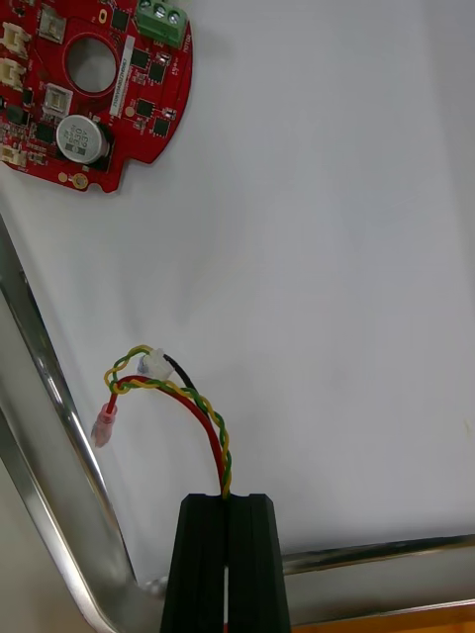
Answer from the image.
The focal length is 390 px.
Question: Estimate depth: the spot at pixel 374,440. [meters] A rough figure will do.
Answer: 0.18 meters

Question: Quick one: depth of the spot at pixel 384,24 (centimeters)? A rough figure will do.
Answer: 14 centimeters

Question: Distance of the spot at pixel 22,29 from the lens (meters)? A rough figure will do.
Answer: 0.14 meters

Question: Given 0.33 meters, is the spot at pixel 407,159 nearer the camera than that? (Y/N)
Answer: Y

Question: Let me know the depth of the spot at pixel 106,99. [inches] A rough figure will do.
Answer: 6 inches

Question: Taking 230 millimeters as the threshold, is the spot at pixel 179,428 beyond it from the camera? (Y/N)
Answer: N

